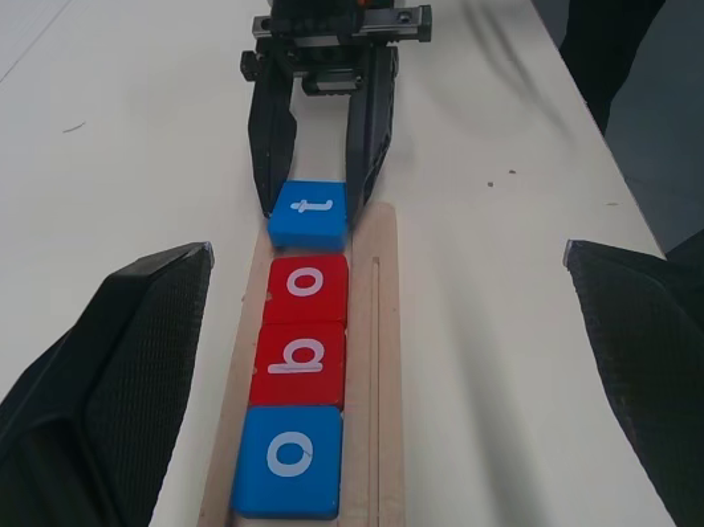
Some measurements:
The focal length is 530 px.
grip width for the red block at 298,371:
2.9cm.
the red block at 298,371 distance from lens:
16.9cm.
